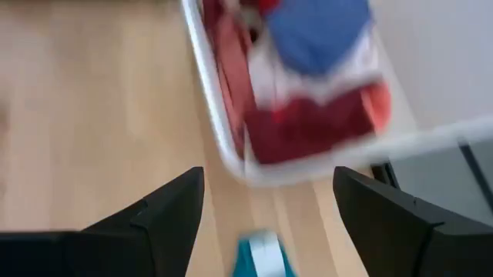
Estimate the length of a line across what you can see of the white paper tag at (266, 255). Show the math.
Real size ≈ 3.8 cm
Edge pixels: (253, 258), (281, 252)
Size in the image = √((281 - 253)² + (258 - 252)²) = 29 px
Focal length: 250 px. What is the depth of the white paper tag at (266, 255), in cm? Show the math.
Depth = focal length · real size / size in the image = 250 · 3.8 / 29 = 32.8 cm
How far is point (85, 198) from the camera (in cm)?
31.0
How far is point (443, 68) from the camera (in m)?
0.280
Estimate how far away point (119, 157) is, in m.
0.332
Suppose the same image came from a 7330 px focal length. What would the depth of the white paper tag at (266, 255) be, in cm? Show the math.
Depth = focal length · real size / size in the image = 7330 · 3.8 / 29 = 960.5 cm
